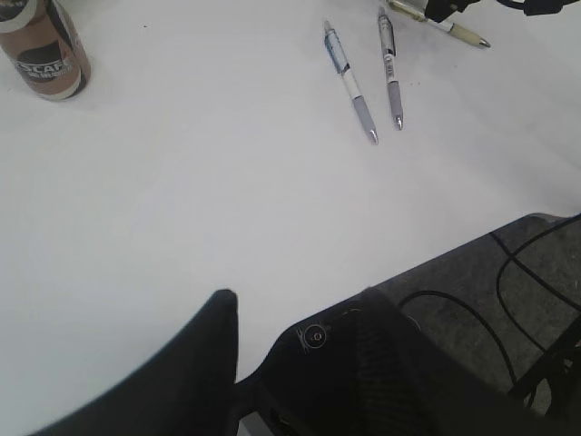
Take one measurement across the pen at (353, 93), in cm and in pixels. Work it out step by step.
True size ≈ 14.7 cm
Edge pixels: (324, 23), (375, 144)
Apparent size = √((375 - 324)² + (144 - 23)²) = 131 px
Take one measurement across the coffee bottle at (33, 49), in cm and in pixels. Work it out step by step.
True size ≈ 5.2 cm
Edge pixels: (11, 59), (75, 31)
Apparent size = √((75 - 11)² + (59 - 31)²) = 70 px
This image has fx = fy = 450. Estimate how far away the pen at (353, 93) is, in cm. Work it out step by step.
Distance = focal length × true size / apparent size = 450 × 14.7 / 131 = 50.5 cm
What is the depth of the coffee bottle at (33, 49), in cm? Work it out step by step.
Distance = focal length × true size / apparent size = 450 × 5.2 / 70 = 33.4 cm
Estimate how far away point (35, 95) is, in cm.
41.0
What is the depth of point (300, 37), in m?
0.486
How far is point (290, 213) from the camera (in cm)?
43.7
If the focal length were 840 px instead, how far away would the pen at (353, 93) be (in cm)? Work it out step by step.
Distance = focal length × true size / apparent size = 840 × 14.7 / 131 = 94.3 cm
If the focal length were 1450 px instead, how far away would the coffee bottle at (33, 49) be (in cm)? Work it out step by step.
Distance = focal length × true size / apparent size = 1450 × 5.2 / 70 = 107.7 cm
